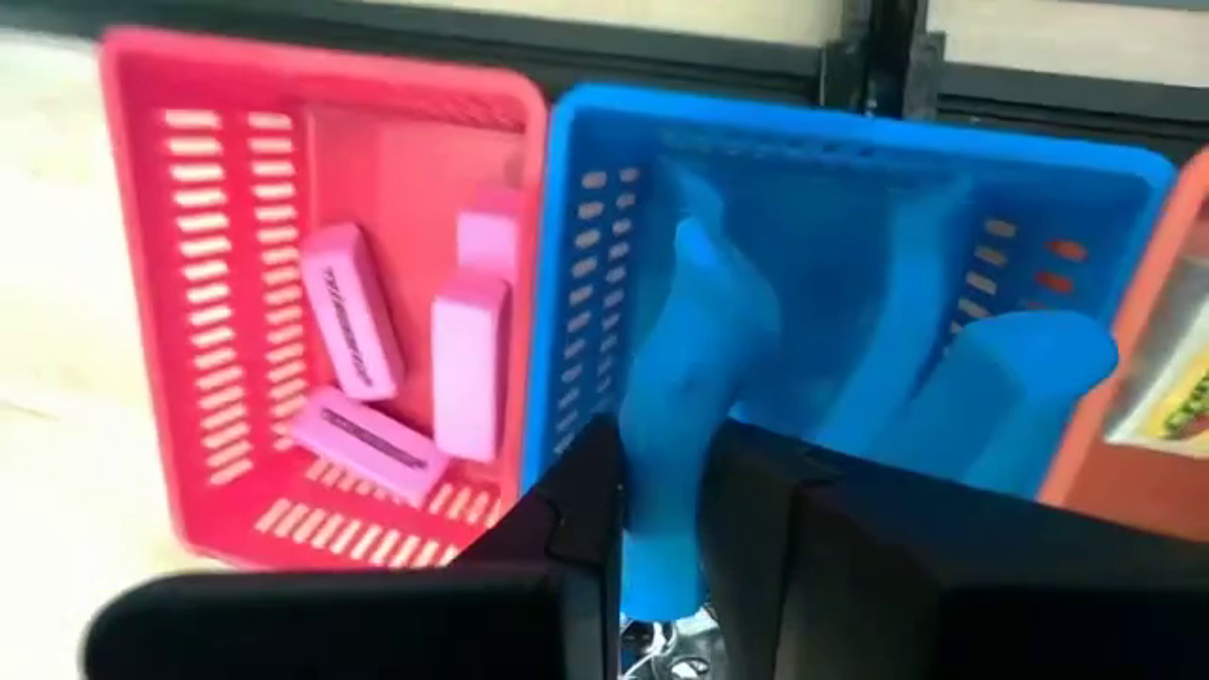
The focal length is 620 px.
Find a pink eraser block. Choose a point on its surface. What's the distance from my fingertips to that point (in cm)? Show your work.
Where the fingertips would meet: pixel (661, 441), depth ≈ 10.9 cm
Pink eraser block: pixel (367, 442), depth ≈ 21.5 cm
Ahead = object depth − fingertip depth = 21.5 − 10.9 = 10.6 cm
Right of the fingertips ≈ -9.3 cm
Down from the fingertips ≈ 1.9 cm
Straight-line distance = √(ahead² + right² + down²) = √(10.6² + (-9.3)² + 1.9²) = 14.2 cm
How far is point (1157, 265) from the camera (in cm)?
10.6
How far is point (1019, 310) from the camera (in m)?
0.140
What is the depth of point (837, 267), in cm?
16.9
